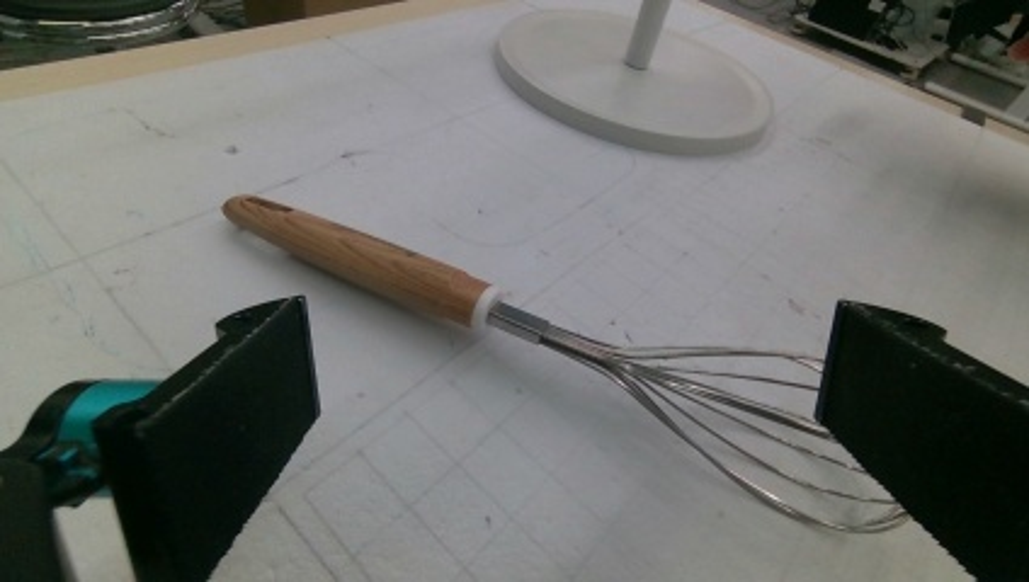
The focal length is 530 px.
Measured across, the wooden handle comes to 2 cm.
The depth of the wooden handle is 19 cm.
